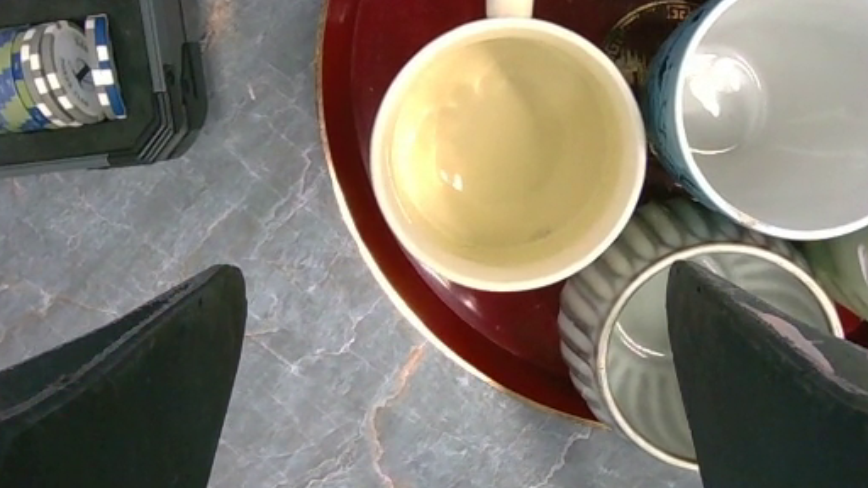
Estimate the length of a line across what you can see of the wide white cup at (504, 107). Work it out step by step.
Real size ≈ 8.5 cm
Edge pixels: (417, 54), (640, 190)
Size in pixels = sqrt((640 - 417)^2 + (190 - 54)^2) = 261 px
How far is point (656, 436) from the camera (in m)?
0.27
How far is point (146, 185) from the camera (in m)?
0.33
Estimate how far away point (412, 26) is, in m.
0.32
